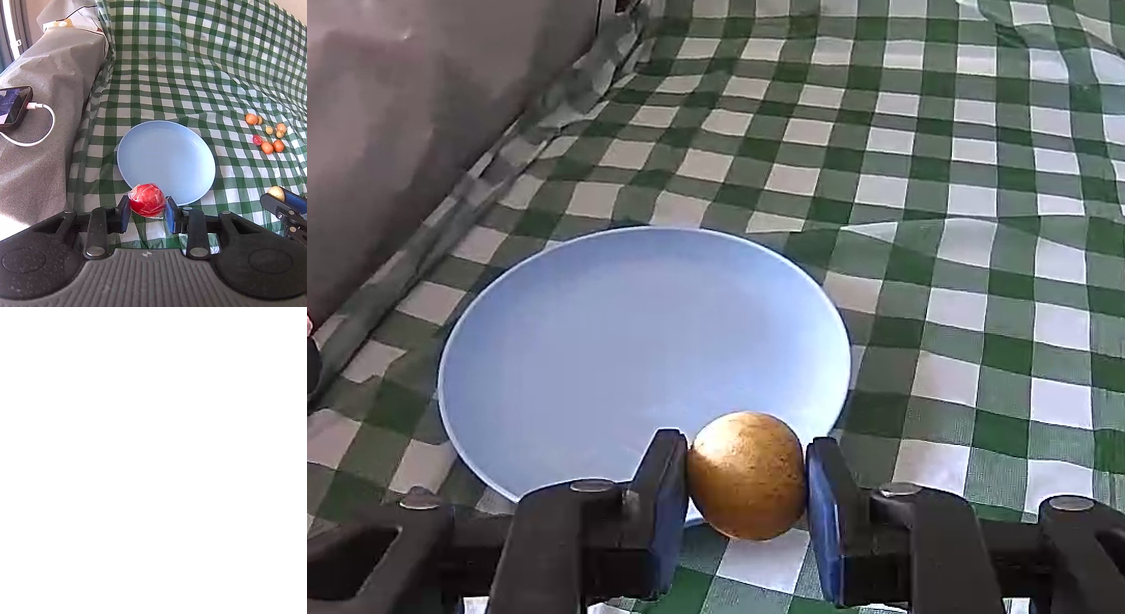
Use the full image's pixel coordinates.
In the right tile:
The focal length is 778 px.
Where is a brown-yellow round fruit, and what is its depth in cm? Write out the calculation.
Location: (747, 474)
Edge pixels: (746, 412), (746, 539)
Apparent size = 539 - 412 = 127 px
Physical size ≈ 2.1 cm
Depth = focal length * physical size / apparent size = 778 * 2.1 / 127 = 12.9 cm
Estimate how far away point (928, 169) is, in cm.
52.6
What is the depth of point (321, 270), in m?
0.373
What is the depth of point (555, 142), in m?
0.560
